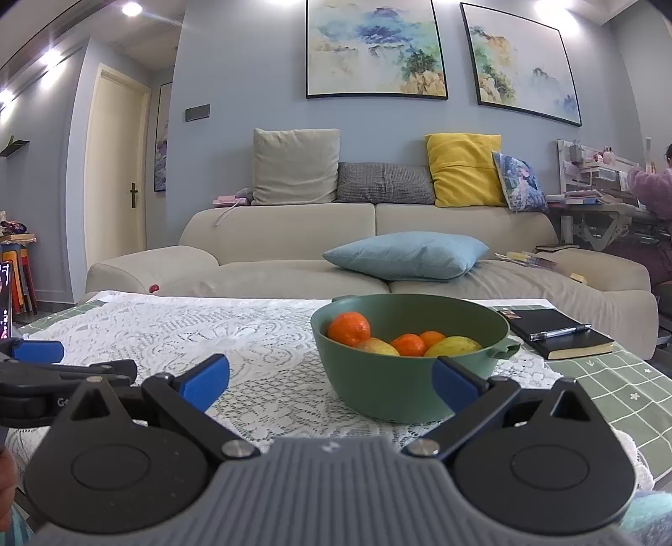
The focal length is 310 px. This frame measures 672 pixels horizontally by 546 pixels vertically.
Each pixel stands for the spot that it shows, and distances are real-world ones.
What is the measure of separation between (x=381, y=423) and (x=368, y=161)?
5.005 feet

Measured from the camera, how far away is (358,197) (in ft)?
4.898

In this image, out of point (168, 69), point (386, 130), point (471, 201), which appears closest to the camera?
point (471, 201)

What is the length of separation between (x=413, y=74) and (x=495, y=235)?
99.9 centimetres

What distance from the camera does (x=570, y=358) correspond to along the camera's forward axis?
1.097 ft

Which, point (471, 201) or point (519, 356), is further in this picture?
point (471, 201)

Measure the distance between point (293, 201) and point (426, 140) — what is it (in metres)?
0.787

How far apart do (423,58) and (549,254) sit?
1.265m

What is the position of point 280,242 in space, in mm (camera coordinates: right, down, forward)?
(-241, -188, 1446)

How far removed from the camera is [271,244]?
144.8 cm

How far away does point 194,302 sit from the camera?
27.36 inches

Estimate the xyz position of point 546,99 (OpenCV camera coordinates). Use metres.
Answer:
(1.335, -1.140, 1.367)

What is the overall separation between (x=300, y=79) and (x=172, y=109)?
2.792 ft

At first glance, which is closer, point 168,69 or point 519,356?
point 519,356

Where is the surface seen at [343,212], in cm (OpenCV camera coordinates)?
(5.4, -33.2, 146.1)

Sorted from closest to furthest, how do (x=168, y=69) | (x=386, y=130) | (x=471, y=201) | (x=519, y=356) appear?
(x=519, y=356)
(x=471, y=201)
(x=386, y=130)
(x=168, y=69)

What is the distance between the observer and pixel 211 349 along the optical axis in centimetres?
42.3

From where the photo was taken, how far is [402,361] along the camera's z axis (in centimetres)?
21.7

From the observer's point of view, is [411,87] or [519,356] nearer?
[519,356]

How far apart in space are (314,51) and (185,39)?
0.969 meters

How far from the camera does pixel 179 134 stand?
1626 mm

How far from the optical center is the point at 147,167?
2668 millimetres

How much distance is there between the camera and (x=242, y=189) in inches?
64.69
